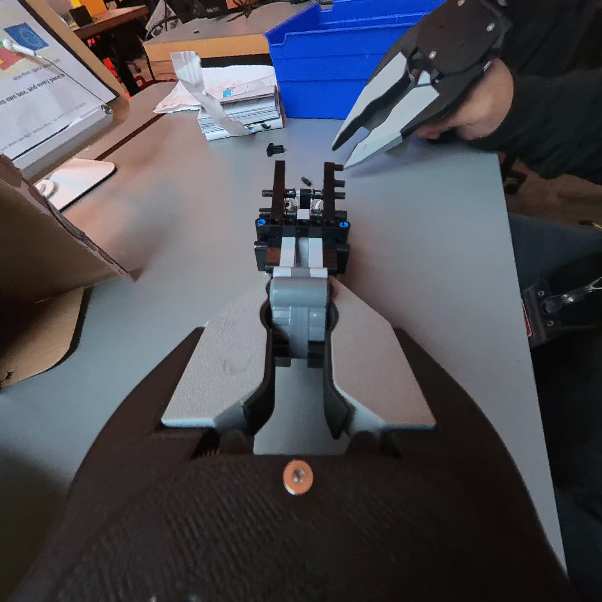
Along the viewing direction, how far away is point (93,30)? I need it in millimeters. 1344 millimeters.
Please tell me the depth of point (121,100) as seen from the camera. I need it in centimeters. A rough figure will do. 37 centimeters.
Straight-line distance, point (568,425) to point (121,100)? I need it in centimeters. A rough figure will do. 61 centimeters.
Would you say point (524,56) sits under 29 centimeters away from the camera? No.
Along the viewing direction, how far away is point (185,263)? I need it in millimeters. 257 millimeters.
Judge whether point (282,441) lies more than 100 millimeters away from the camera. Yes.
